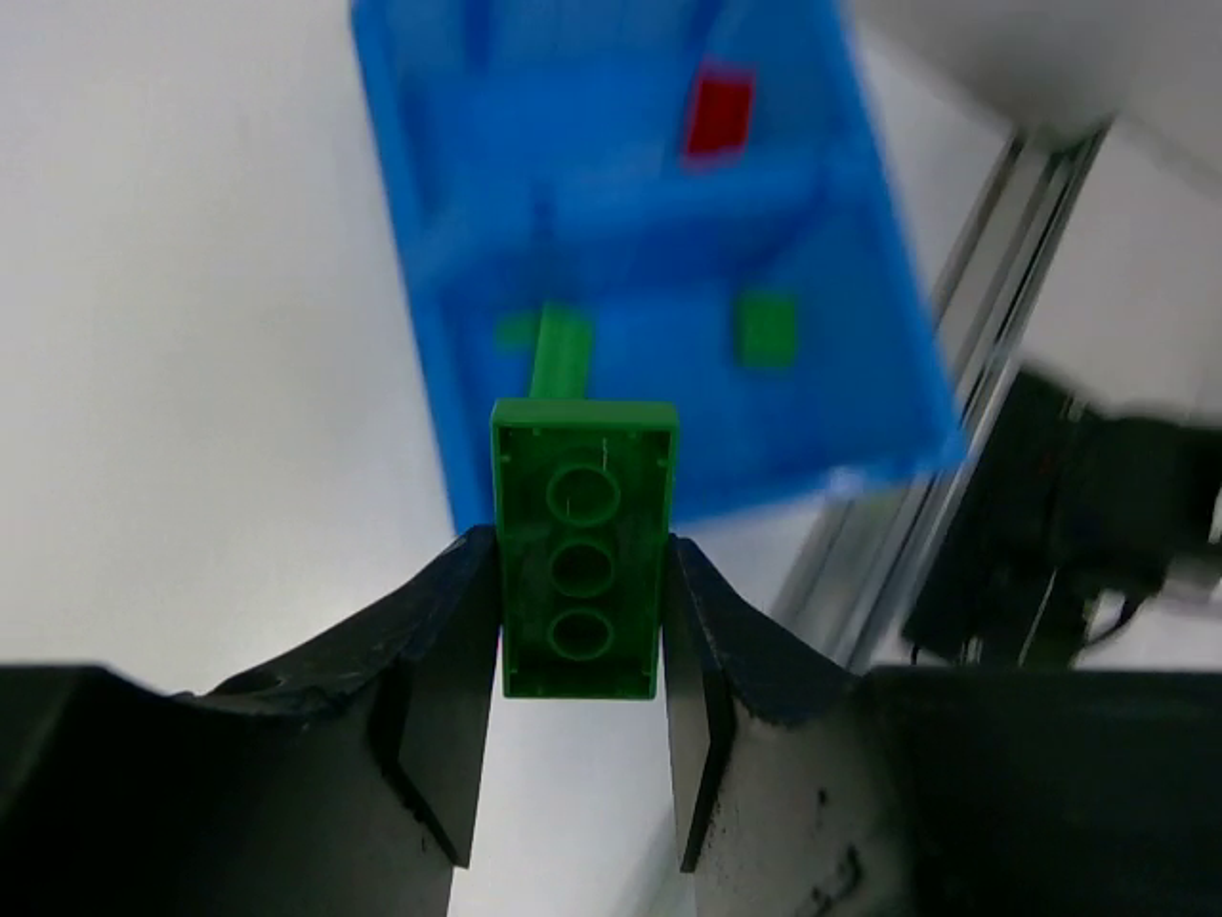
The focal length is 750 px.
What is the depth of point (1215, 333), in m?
0.506
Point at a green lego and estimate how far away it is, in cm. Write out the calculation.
Pixel: (583, 469)
Endpoints: (498, 546), (662, 549)
Size in the image = √((662 - 498)² + (549 - 546)²) = 164 px
Actual size ≈ 3.0 cm
Depth = focal length × actual size / size in the image = 750 × 3.0 / 164 = 13.7 cm
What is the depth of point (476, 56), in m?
0.432
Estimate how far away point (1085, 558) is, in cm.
35.0
